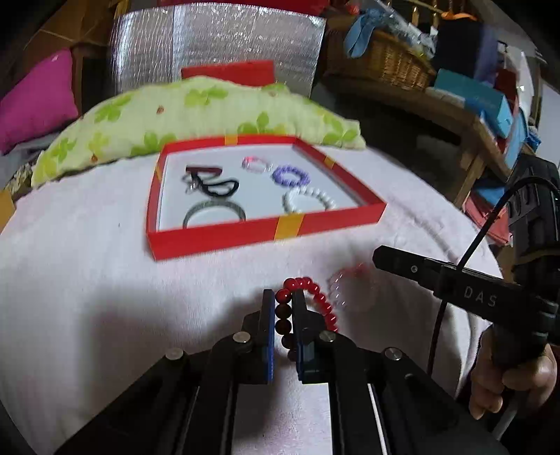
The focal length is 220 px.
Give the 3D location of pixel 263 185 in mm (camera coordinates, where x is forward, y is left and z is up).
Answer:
(280, 21, 73)

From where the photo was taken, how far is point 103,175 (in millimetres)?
278

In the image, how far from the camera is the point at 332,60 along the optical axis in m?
0.632

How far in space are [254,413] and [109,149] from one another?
48.7cm

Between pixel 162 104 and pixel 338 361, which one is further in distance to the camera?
pixel 162 104

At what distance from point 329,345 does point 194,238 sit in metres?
0.137

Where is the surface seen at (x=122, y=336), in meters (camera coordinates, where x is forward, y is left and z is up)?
(0.113, 0.113, -0.069)

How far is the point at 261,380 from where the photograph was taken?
0.203 feet

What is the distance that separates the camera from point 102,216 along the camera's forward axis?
198 millimetres

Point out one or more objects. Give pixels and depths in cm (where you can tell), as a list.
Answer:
- black cord (204, 188)
- white pearl bracelet (308, 201)
- cluttered wooden bench (455, 115)
- red bead bracelet (316, 297)
- pink blanket (105, 280): 14.1 cm
- dark bangle (213, 213)

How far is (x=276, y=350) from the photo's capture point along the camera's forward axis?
0.431 feet

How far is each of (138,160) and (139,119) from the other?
3.58 inches

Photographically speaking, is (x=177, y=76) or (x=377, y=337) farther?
(x=177, y=76)

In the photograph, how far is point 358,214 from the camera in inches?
9.15

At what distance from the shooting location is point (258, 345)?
0.075m

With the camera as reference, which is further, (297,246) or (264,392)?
(297,246)

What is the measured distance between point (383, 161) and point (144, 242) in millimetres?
599

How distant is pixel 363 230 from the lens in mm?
242
